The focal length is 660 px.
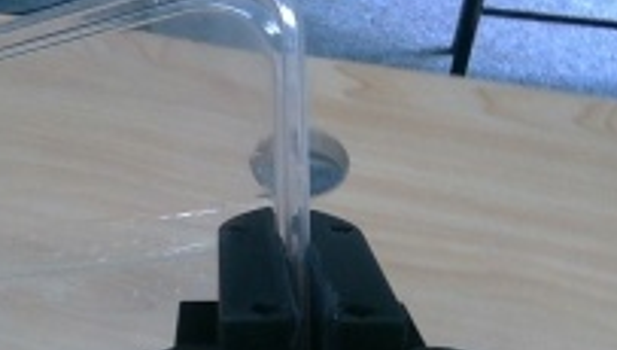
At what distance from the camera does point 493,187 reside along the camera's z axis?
1.108ft

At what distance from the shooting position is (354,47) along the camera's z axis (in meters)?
1.380

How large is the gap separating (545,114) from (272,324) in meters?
0.326

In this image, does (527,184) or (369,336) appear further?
(527,184)

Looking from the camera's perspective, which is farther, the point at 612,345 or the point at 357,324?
the point at 612,345

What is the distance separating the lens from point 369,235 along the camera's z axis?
0.318 m

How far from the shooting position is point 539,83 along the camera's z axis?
129.8 centimetres

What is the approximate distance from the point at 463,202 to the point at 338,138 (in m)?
0.073

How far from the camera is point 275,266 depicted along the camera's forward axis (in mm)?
90

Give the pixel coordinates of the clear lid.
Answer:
(34, 41)

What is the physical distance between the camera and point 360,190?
1.107 ft

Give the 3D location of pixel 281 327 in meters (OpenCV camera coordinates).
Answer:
(-0.003, 0.018, 0.077)

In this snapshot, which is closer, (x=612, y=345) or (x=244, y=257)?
(x=244, y=257)

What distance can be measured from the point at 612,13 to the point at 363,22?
0.474 m

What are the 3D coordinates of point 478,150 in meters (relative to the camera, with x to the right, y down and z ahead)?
(0.085, -0.011, 0.355)

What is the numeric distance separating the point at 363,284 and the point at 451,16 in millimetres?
1426

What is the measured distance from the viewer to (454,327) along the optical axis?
0.285 m

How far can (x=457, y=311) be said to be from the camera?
29.1 cm
